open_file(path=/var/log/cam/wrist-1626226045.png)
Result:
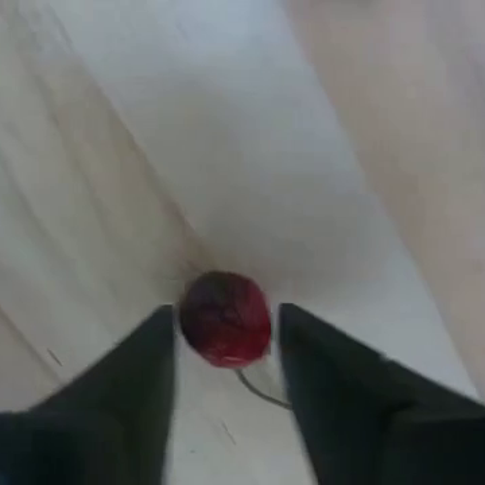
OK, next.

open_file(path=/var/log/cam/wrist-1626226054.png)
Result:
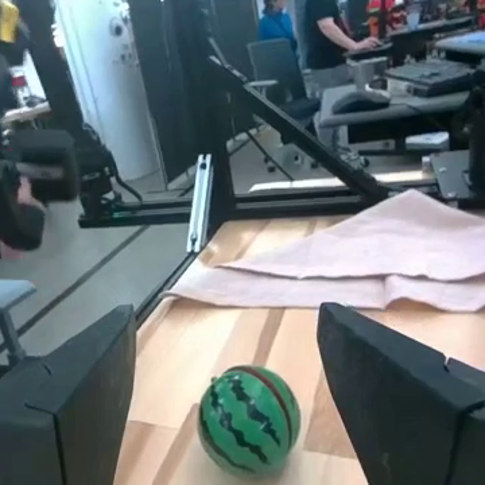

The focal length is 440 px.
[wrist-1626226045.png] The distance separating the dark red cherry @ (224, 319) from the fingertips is 0.010 m.
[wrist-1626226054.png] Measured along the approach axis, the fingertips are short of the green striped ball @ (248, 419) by 0.098 m.
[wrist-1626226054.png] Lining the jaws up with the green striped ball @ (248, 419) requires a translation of 0.025 m to the right and 0.122 m down.
